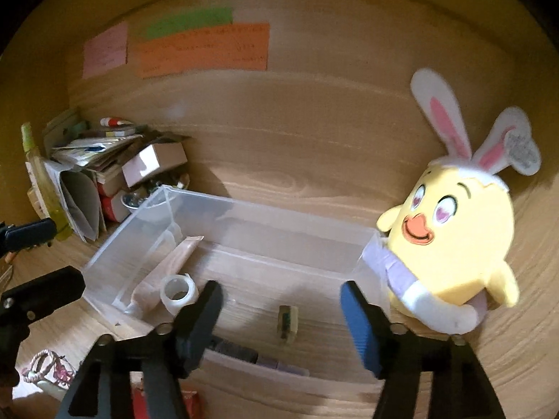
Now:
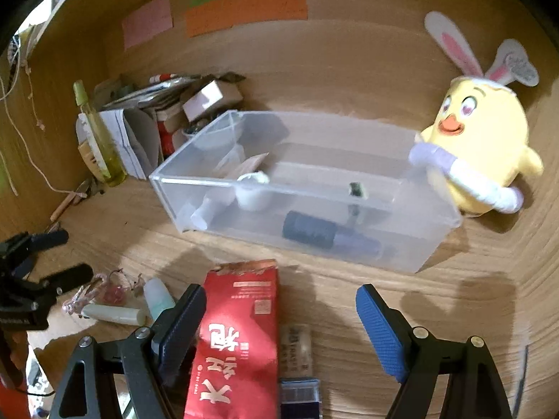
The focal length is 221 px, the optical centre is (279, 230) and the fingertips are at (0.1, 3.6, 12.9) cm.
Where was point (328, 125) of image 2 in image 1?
[270, 217]
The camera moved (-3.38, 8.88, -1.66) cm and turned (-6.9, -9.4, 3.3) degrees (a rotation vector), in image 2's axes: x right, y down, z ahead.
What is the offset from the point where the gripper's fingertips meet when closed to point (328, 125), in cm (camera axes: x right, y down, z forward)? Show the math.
Same point in image 1: (270, 217)
Lens distortion: too large to triangulate
Estimated depth ≈ 24.8 cm
Right of the camera ≈ 6.1 cm
Down from the camera ≈ -13.1 cm
Offset = (right, down, depth) − fingertips = (6.1, -13.1, 24.8) − (0.1, 3.6, 12.9) = (6.0, -16.7, 11.9) cm
If I closed now, would that point be between the fingertips? no
